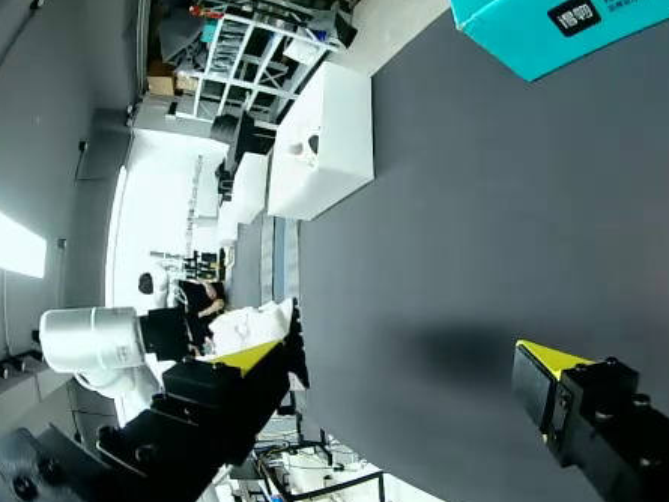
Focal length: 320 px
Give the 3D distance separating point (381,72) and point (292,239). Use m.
0.669 m.
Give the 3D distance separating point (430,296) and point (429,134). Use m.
0.296 m.
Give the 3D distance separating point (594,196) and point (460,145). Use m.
0.247 m.
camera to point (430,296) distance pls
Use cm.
51.3 cm.
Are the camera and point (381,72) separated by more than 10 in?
Yes.
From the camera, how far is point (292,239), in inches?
46.0 in.
